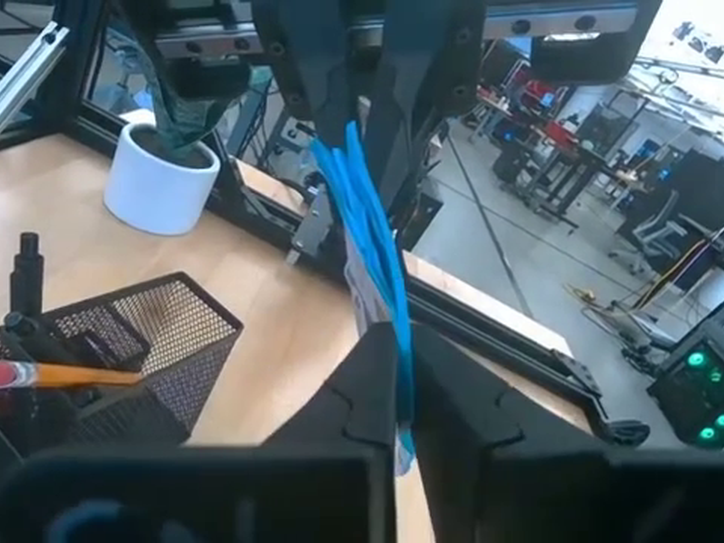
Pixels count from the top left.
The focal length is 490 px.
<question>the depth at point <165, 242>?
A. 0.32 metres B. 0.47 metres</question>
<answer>B</answer>
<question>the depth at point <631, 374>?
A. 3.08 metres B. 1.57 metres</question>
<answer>A</answer>
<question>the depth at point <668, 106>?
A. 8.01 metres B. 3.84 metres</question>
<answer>B</answer>
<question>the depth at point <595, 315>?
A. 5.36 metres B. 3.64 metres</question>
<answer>B</answer>
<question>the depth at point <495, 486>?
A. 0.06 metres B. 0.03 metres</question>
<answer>A</answer>
